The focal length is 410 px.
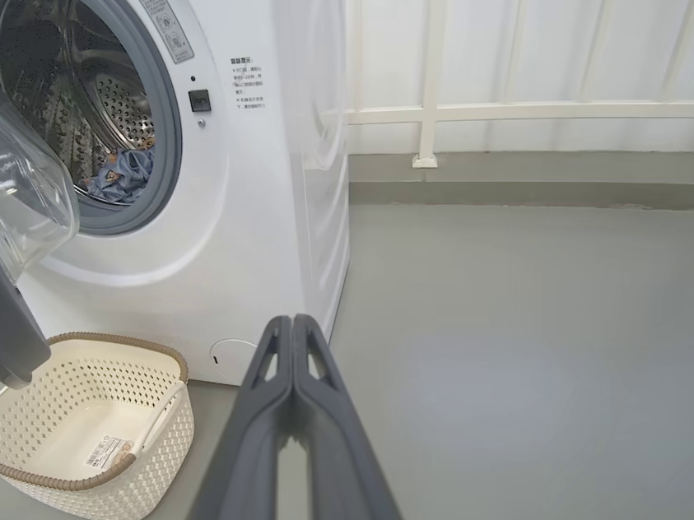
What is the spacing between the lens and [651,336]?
74.3cm

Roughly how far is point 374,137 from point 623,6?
0.637 metres

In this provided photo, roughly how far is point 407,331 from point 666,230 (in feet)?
2.312

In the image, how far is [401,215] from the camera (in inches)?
45.98

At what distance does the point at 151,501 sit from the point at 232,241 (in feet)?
1.058

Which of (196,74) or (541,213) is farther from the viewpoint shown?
(541,213)

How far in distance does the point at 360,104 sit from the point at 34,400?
1057 mm

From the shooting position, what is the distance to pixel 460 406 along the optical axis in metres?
0.622

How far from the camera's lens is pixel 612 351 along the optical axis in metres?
0.713

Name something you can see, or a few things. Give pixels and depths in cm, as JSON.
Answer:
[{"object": "white railing", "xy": [575, 109], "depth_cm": 113.4}]

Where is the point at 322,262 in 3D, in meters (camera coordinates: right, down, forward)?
(-0.037, 0.002, 0.594)

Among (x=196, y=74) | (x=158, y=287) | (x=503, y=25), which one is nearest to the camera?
(x=196, y=74)

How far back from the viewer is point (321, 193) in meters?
0.550

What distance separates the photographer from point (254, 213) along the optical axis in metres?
0.436

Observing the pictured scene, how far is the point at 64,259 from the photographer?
53.7 centimetres

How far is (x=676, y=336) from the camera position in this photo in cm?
73.9

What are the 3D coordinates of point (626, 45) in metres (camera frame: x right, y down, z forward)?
(0.651, -0.506, 1.059)
